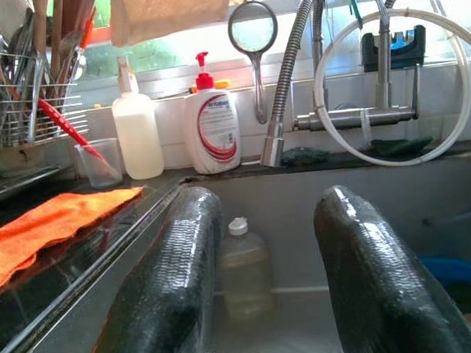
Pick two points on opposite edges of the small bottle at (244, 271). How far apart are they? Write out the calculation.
Real size: about 16.7 cm
Edges: (240, 217), (249, 319)
Size in pixels = sqrt((249 - 240)^2 + (319 - 217)^2) = 102 px
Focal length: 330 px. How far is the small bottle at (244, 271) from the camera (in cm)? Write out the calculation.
Depth = focal length * real size / size in pixels = 330 * 16.7 / 102 = 54.0 cm
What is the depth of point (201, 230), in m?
0.07
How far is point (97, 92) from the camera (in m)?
0.67
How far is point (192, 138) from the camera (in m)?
0.53
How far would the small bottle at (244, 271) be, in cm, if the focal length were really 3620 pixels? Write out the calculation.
Depth = focal length * real size / size in pixels = 3620 * 16.7 / 102 = 592.7 cm
